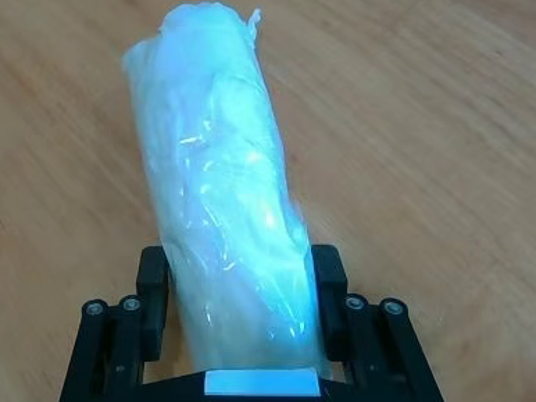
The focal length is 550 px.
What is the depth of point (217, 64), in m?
0.180
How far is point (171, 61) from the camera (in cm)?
18.3
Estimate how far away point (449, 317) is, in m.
0.171
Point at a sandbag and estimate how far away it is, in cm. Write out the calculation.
Location: (221, 196)
Opposite edges: (157, 219), (288, 190)
Span in the image = sqrt((288 - 157)^2 + (219 - 190)^2) = 134 px
True span ≈ 4.1 cm
Depth = focal length * true span / span in the image = 550 * 4.1 / 134 = 16.8 cm
